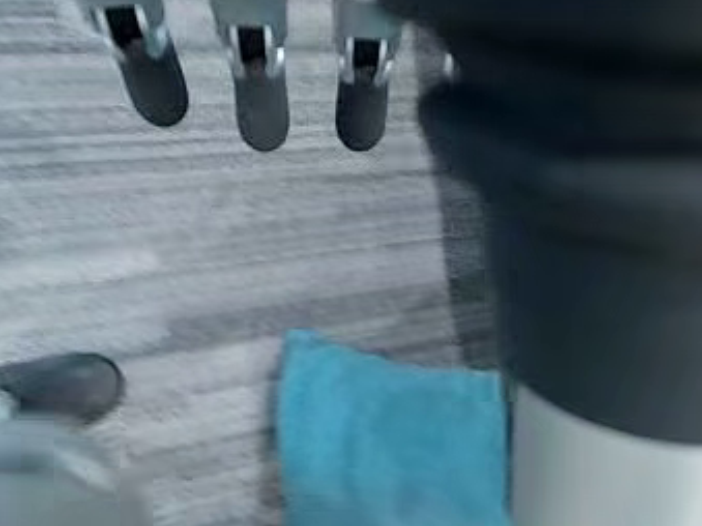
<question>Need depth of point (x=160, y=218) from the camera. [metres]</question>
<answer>Roughly 0.55 m from the viewpoint.</answer>
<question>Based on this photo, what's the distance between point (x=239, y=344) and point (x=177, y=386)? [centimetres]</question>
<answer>It's about 6 cm.</answer>
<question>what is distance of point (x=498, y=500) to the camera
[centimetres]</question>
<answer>Roughly 42 cm from the viewpoint.</answer>
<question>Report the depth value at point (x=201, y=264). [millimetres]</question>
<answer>It's 555 mm away.</answer>
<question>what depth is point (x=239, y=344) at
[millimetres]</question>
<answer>I'd say 551 mm.</answer>
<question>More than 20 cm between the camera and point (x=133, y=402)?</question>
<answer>Yes</answer>
